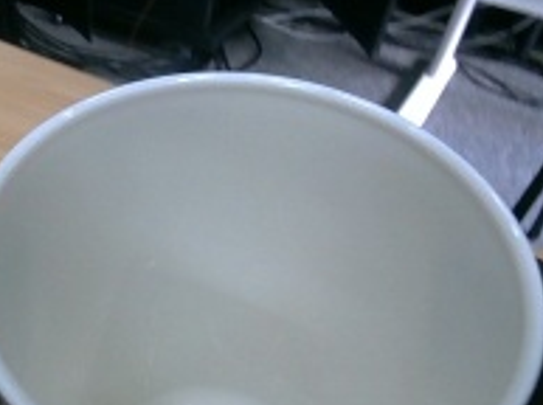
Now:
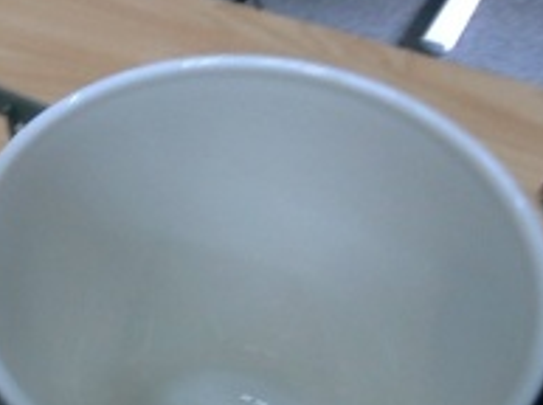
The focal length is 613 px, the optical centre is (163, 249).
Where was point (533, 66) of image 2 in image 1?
[484, 162]
